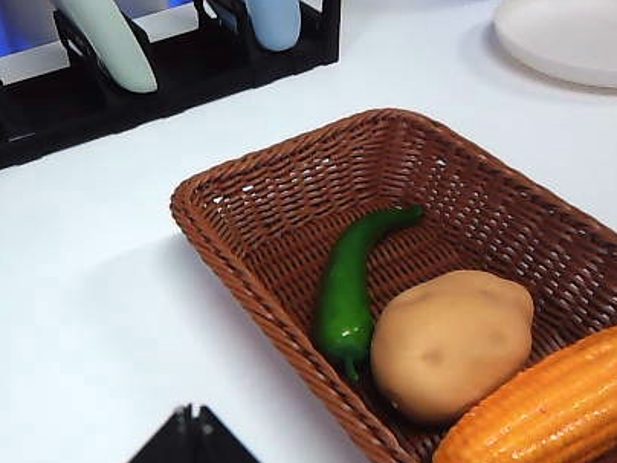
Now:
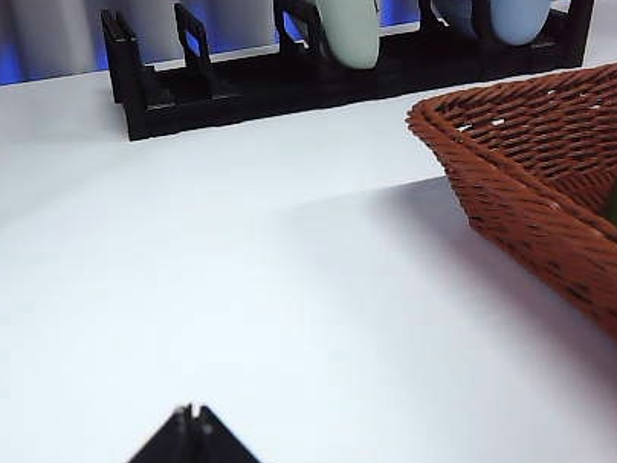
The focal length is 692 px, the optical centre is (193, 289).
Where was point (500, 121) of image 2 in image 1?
[249, 187]
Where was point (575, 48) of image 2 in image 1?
[330, 47]
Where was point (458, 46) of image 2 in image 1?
[232, 52]
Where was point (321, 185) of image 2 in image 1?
[116, 237]
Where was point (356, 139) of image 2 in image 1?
[146, 173]
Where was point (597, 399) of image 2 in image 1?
[315, 449]
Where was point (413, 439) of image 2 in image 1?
out of view
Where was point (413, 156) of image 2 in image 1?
hidden
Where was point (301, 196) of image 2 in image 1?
[99, 252]
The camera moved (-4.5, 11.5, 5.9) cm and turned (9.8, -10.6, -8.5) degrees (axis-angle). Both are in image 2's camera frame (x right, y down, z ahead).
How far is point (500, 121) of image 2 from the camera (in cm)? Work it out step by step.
Same point in image 1: (249, 187)
Lens distortion: small
Corrected for the turn = (249, 187) rotated by (-9.8, 10.6, 8.5) degrees = (386, 324)
Disparity in y = 324 - 121 = 203 px
Pixels from centre = 324 - 289 = 35 px
Depth = (focal length · move down - pixels from centre · move ahead) / disparity = (692 · 11.5 - 35 · 5.9) / 203 = (7958 - 206.5) / 203 = 7751.5 / 203 = 38.2 cm
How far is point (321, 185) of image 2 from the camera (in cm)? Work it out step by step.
Same point in image 1: (116, 237)
Lens distortion: small
Corrected for the turn = (116, 237) rotated by (-9.8, 10.6, 8.5) degrees = (244, 354)
Disparity in y = 354 - 185 = 169 px
Pixels from centre = 354 - 289 = 65 px
Depth = (focal length · move down - pixels from centre · move ahead) / disparity = (692 · 11.5 - 65 · 5.9) / 169 = (7958 - 383.5) / 169 = 7574.5 / 169 = 44.8 cm
